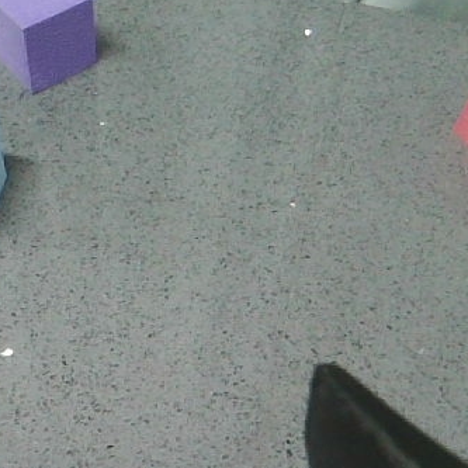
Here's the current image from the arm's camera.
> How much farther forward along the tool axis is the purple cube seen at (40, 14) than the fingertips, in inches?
around 16.0 in
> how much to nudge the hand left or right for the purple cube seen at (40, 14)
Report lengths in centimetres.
7.4 cm to the left
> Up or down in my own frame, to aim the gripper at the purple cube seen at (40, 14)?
up
